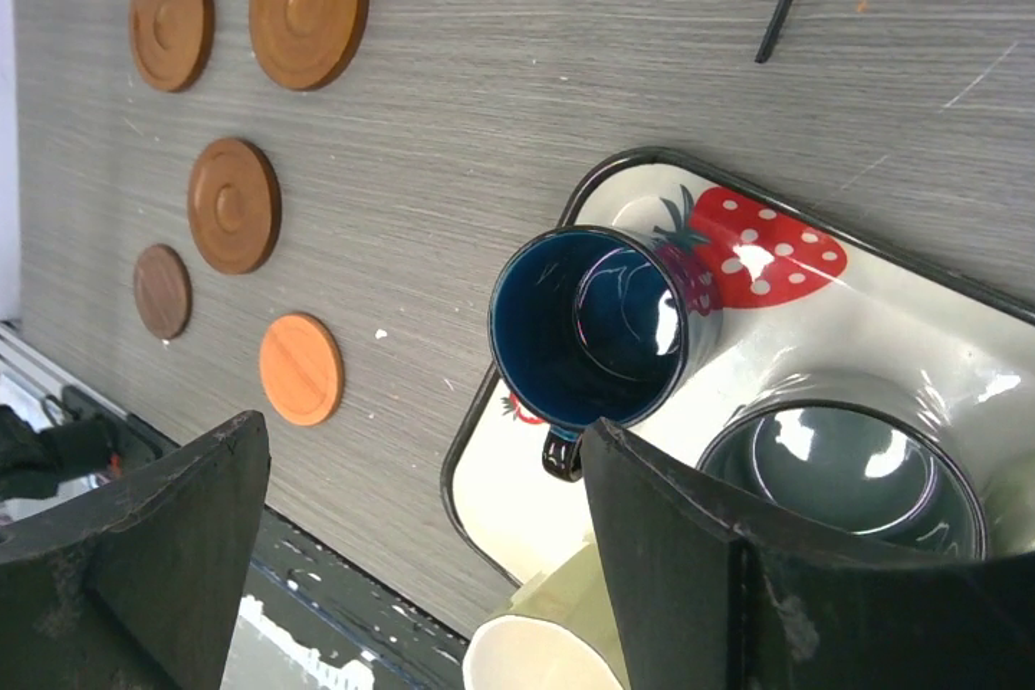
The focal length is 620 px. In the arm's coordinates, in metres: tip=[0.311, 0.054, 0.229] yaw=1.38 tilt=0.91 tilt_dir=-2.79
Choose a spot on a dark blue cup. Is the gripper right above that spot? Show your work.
Dark blue cup: pixel (607, 315)
Where the gripper would land: (656, 343)
Offset right in the image ≈ -0.025 m
Offset up in the image ≈ 0.014 m
Image right, in the arm's axes = (cos(yaw), sin(yaw)) = (cos(1.38), sin(1.38)) = (0.190, 0.982)
Image up, in the arm's axes = (-sin(yaw), cos(yaw)) = (-0.982, 0.190)
Move = offset right × image right + offset up × image up = -0.025 × (0.190, 0.982) + 0.014 × (-0.982, 0.190) = (-0.018, -0.022) m
Target = tip + move = (0.311, 0.054) + (-0.018, -0.022) = (0.293, 0.032) m
Length of the move = √((-0.018)² + (-0.022)²) = 0.028 m
Lined up (within 0.02 m)? 0.028 ≥ 0.02, so no
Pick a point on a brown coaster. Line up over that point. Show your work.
Brown coaster: pixel (306, 32)
Where the gripper would land: (656, 343)
Offset right in the image ≈ -0.244 m
Offset up in the image ≈ 0.204 m
Image right, in the arm's axes = (cos(yaw), sin(yaw)) = (cos(1.38), sin(1.38)) = (0.190, 0.982)
Image up, in the arm's axes = (-sin(yaw), cos(yaw)) = (-0.982, 0.190)
Move = offset right × image right + offset up × image up = -0.244 × (0.190, 0.982) + 0.204 × (-0.982, 0.190) = (-0.247, -0.201) m
Target = tip + move = (0.311, 0.054) + (-0.247, -0.201) = (0.064, -0.147) m
Length of the move = √((-0.247)² + (-0.201)²) = 0.318 m
Lined up to begin with (within 0.02 m)? 0.318 ≥ 0.02, so no
